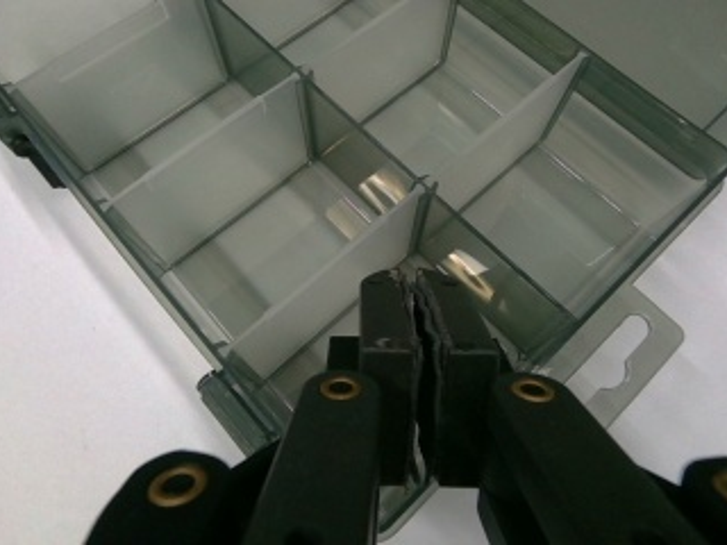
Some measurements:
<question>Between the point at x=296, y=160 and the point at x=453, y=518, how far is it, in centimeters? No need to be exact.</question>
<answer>~12 centimeters</answer>
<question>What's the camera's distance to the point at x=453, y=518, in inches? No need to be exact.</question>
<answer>~5 inches</answer>
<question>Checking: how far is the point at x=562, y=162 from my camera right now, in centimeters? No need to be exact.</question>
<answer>~17 centimeters</answer>
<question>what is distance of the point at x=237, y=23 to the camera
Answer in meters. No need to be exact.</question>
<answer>~0.14 meters</answer>
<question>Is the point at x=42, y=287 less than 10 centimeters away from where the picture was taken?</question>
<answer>no</answer>
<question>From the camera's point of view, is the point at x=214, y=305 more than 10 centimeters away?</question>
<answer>yes</answer>
